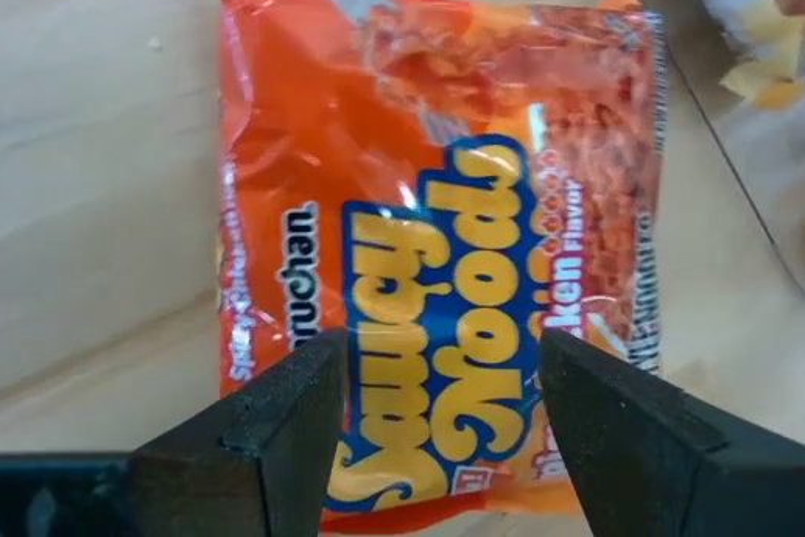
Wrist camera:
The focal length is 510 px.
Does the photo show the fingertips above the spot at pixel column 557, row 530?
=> Yes.
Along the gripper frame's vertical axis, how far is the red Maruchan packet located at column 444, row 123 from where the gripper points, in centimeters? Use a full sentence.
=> The up/down offset of the red Maruchan packet located at column 444, row 123 from the tool axis, in gripper coordinates, is 4.6 centimeters up.
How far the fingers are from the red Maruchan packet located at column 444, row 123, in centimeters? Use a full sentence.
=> The distance from the fingertips to the red Maruchan packet located at column 444, row 123 is 4.9 centimeters.
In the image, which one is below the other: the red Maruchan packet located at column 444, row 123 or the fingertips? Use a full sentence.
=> In the image, the fingertips are below the red Maruchan packet located at column 444, row 123.
